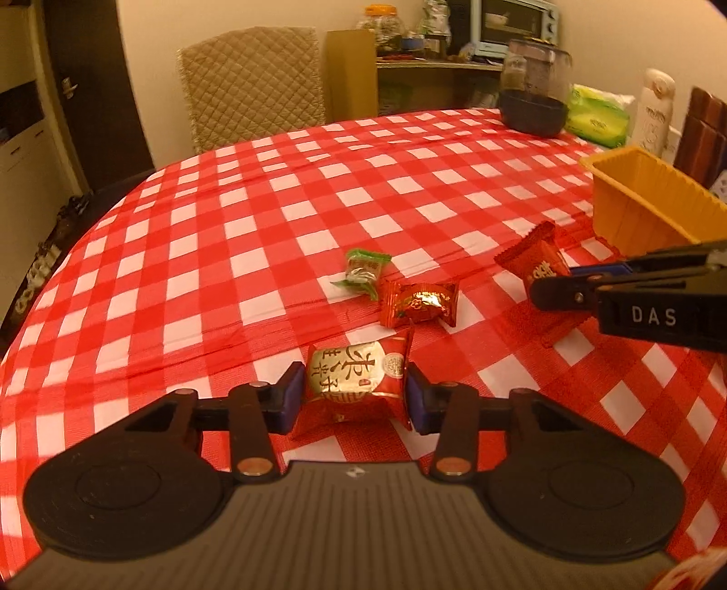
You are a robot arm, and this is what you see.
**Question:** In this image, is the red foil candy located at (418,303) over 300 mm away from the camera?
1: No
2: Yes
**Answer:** 1

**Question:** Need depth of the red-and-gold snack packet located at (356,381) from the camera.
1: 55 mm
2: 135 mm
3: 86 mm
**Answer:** 2

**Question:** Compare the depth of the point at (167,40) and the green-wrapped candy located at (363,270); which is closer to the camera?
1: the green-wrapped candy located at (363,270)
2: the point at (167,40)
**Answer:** 1

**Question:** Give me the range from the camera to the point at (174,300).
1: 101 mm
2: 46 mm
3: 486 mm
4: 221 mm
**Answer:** 4

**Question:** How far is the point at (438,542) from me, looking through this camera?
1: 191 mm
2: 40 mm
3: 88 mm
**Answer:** 2

